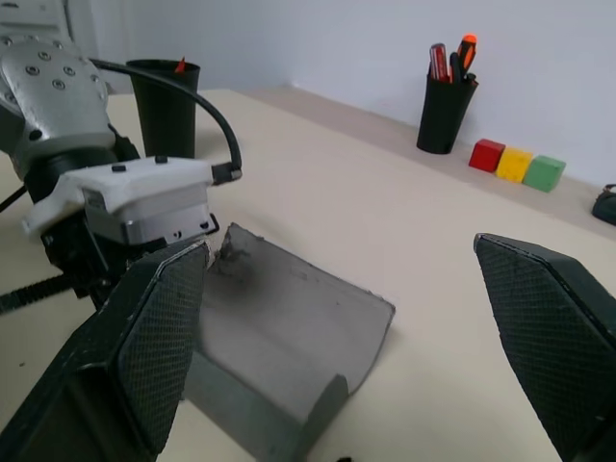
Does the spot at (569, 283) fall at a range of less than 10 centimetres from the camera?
yes
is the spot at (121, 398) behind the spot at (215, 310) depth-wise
no
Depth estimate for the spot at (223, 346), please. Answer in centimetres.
24.3
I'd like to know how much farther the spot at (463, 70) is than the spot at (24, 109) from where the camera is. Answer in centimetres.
40.8
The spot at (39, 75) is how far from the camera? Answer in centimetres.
19.9
